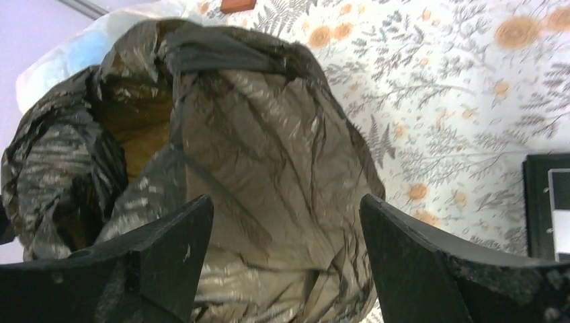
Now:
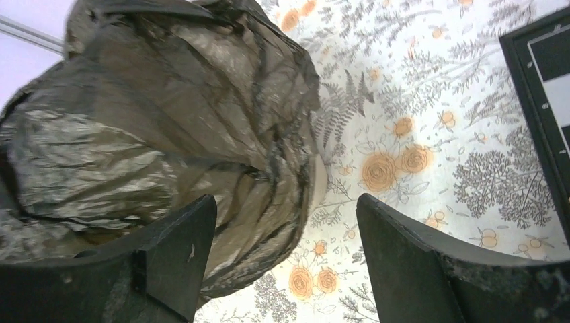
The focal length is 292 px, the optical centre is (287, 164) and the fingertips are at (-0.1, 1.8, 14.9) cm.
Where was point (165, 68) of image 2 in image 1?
[234, 140]
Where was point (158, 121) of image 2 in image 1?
[234, 212]
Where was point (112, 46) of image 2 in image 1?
[195, 127]
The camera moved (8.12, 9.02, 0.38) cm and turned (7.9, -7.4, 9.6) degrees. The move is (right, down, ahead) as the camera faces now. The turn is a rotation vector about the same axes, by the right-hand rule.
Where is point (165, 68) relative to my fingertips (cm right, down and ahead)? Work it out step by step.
Match in image 1: (234, 140)
Lens distortion: small
With the camera's turn undone = (234, 140) rotated by (-7.9, 7.4, -9.6) degrees = (272, 186)
Disparity in y = 186 − 68 = 118 px
Pixels from centre = 186 − 164 = 22 px
Depth = (focal length × move down − pixels from centre × move ahead) / disparity = (292 × 9.02 − 22 × 0.38) / 118 = (2633.84 − 8.36) / 118 = 2625.48 / 118 = 22.2 cm
Right of the camera ≈ -9.4 cm
Down from the camera ≈ -7.4 cm
From the fingertips = (right, down, depth) − fingertips = (-9.4, -7.4, 22.2) − (-0.1, 1.8, 14.9) = (-9.3, -9.2, 7.3) cm
Would the fingertips close on that exact spot? no
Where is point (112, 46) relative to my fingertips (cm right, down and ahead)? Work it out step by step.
Match in image 1: (195, 127)
Lens distortion: small
With the camera's turn undone = (195, 127) rotated by (-7.9, 7.4, -9.6) degrees = (234, 180)
Disparity in y = 180 − 46 = 134 px
Pixels from centre = 180 − 164 = 16 px
Depth = (focal length × move down − pixels from centre × move ahead) / disparity = (292 × 9.02 − 16 × 0.38) / 134 = (2633.84 − 6.08) / 134 = 2627.76 / 134 = 19.6 cm
Right of the camera ≈ -11.9 cm
Down from the camera ≈ -8.1 cm
From the fingertips = (right, down, depth) − fingertips = (-11.9, -8.1, 19.6) − (-0.1, 1.8, 14.9) = (-11.8, -9.9, 4.7) cm
Would the fingertips close on that exact spot? no
